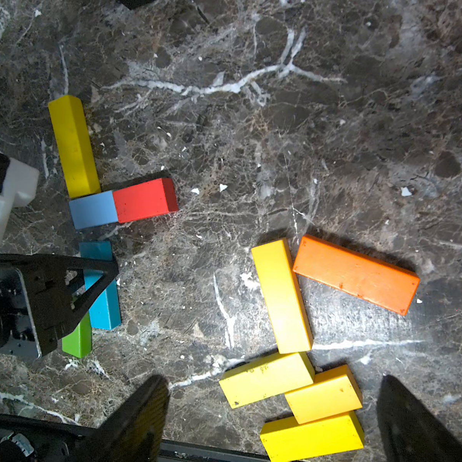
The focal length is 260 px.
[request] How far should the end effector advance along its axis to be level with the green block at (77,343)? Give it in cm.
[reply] Roughly 14.7 cm.
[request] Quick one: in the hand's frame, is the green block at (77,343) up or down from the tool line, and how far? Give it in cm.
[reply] 14.5 cm down.
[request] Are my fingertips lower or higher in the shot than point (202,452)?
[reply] Higher.
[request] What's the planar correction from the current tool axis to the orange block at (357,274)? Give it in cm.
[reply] 6.4 cm to the right and 2.3 cm down.
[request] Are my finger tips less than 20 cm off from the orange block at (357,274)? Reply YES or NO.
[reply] YES.
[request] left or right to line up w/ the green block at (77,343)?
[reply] Left.
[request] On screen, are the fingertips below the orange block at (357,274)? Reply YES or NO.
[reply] YES.
